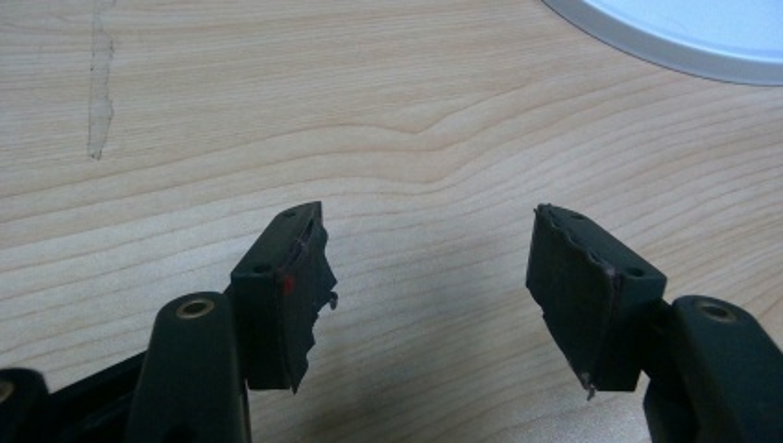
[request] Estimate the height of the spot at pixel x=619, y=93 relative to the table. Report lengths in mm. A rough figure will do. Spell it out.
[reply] zero millimetres
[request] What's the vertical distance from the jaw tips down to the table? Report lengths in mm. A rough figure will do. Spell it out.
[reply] nineteen millimetres
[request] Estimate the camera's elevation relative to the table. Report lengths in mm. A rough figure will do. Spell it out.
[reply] one hundred eighteen millimetres
